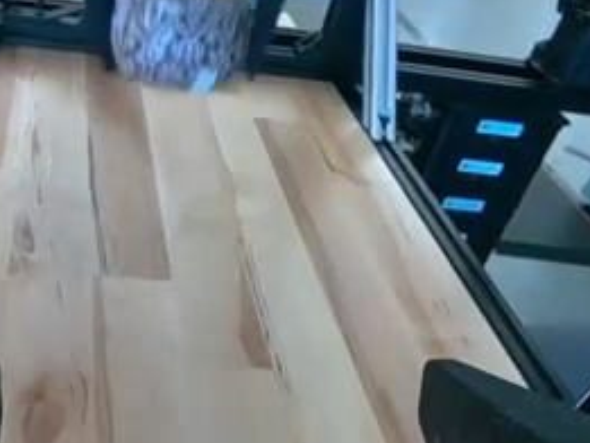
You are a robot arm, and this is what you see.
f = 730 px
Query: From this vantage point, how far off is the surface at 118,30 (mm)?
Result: 323 mm
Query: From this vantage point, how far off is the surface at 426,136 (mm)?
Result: 759 mm
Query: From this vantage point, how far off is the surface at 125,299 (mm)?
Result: 372 mm
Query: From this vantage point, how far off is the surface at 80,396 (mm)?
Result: 309 mm
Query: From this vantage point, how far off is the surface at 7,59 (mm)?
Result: 578 mm
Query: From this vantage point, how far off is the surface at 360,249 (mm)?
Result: 475 mm
